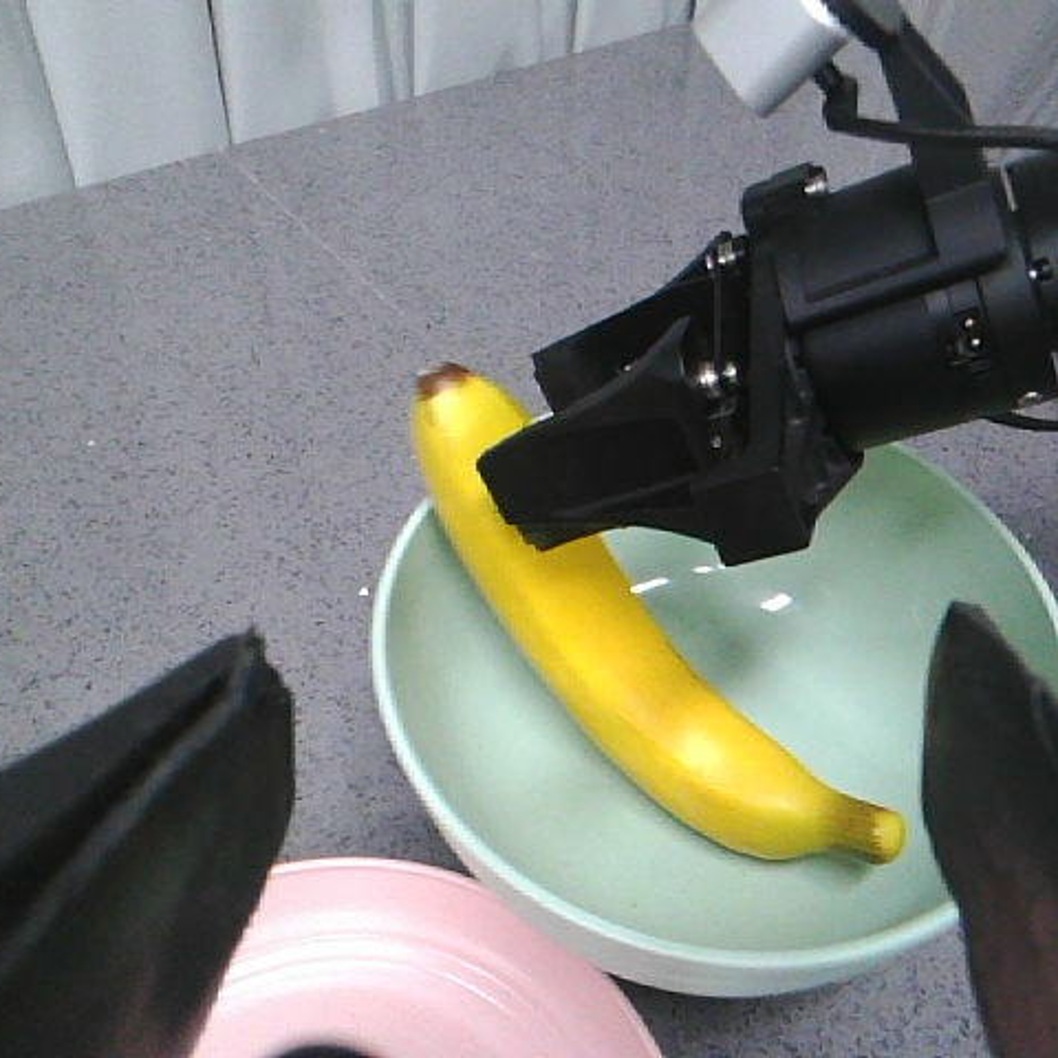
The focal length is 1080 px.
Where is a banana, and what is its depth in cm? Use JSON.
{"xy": [684, 743], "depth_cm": 30.1}
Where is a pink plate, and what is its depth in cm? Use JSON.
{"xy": [375, 957], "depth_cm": 31.3}
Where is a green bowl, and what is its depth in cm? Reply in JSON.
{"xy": [816, 638], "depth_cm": 37.7}
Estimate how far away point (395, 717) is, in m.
0.268
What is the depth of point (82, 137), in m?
0.592
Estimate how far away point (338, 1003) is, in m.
0.307
